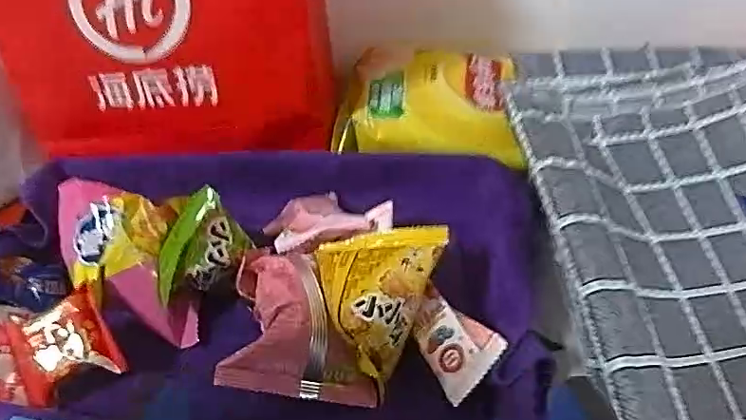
**Question:** Give your best guess for how wide the green packet is. In millimetres, please. Roughly is fine. Just the number.
**Answer:** 53

**Question:** Determine whether the yellow chip bag near (373, 278) or the grey grid-pattern fabric pouch is closer to the camera.
**Answer:** yellow chip bag

